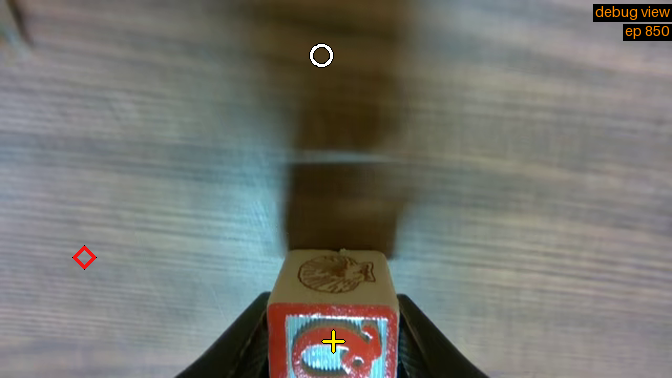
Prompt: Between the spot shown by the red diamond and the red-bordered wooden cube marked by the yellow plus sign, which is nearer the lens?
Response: the red-bordered wooden cube marked by the yellow plus sign

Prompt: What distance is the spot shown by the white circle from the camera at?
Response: 7.6 cm

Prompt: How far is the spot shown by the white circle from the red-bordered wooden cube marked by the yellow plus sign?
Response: 6.6 cm

